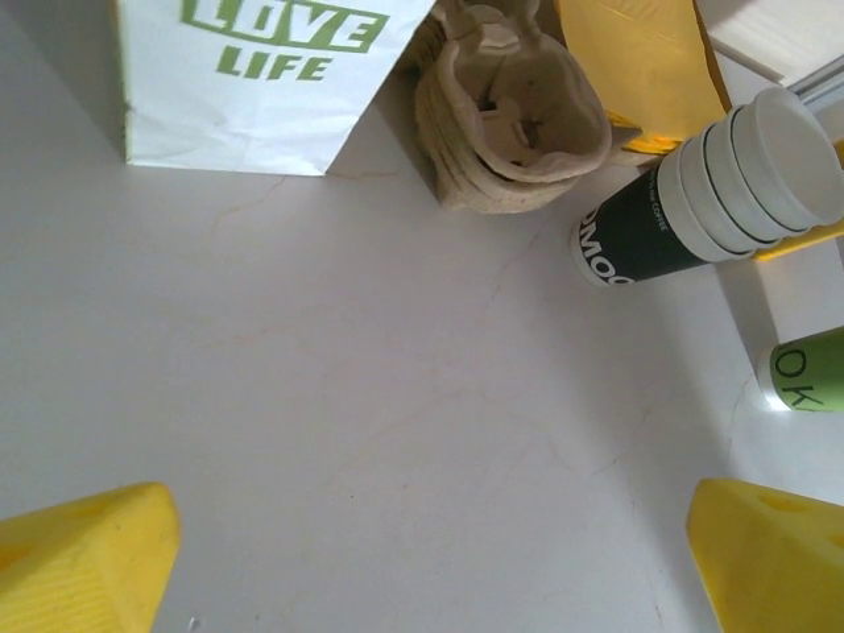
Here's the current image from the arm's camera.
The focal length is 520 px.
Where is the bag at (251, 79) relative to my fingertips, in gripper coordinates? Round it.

Left by 8 centimetres / up by 7 centimetres / forward by 17 centimetres.

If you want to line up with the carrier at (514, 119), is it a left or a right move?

Right.

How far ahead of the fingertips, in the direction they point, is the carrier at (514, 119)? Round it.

31 centimetres.

